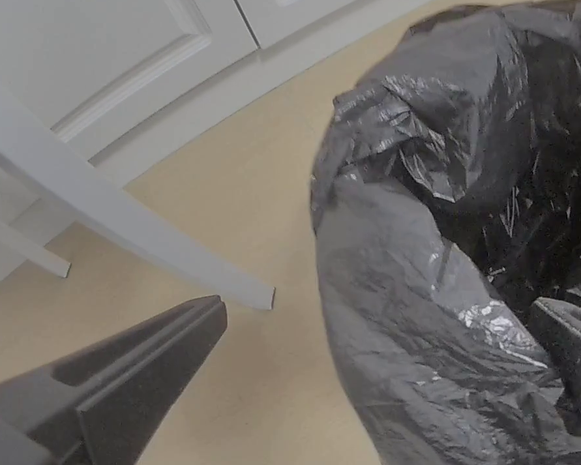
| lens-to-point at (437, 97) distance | 11 centimetres |
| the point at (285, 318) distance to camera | 37 centimetres |
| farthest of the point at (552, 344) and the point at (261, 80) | the point at (261, 80) |
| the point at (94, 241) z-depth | 54 centimetres |
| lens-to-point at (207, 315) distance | 10 centimetres |
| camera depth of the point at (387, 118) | 11 centimetres |
